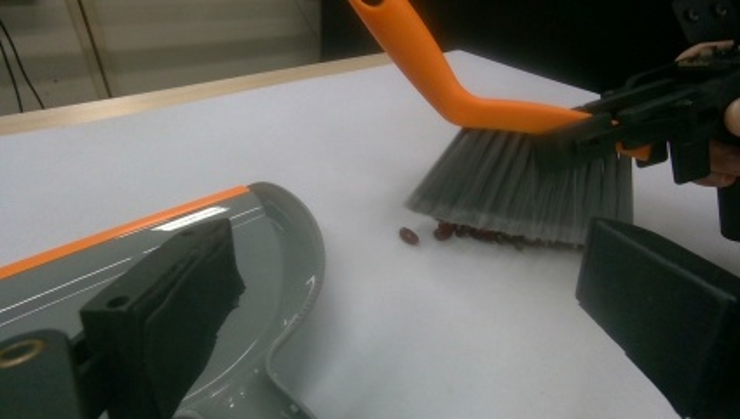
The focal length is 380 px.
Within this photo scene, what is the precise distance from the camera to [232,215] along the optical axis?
0.801 ft

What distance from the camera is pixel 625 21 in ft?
2.276

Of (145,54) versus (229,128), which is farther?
(145,54)

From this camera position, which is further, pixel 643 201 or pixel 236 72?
pixel 236 72

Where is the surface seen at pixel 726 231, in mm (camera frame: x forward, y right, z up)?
(226, 215, -13)

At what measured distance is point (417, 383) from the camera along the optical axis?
171 mm

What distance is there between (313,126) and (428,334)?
0.246m

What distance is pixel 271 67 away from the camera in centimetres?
164.0

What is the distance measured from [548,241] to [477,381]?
12.9cm

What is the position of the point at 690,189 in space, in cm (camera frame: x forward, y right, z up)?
(35.3, 30.1, 1.9)

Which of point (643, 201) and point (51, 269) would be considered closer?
point (51, 269)

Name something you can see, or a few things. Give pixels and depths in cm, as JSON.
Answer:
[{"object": "brush", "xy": [513, 166], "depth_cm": 22.2}]

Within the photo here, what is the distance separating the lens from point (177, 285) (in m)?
0.063

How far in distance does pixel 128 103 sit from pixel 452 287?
409 mm

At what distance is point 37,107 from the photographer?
1.118 meters

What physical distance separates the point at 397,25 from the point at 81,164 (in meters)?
0.252

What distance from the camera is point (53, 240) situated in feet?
0.714

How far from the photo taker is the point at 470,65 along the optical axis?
23.94 inches
